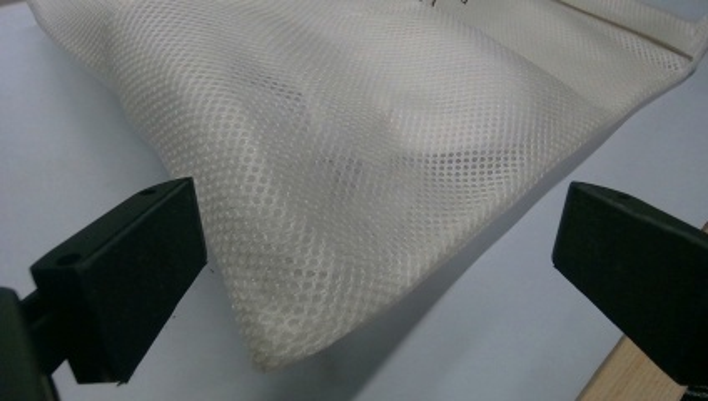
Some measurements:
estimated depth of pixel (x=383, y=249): 152 mm
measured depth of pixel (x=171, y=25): 181 mm
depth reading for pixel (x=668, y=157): 231 mm
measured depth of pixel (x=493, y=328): 160 mm
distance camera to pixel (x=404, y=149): 194 mm
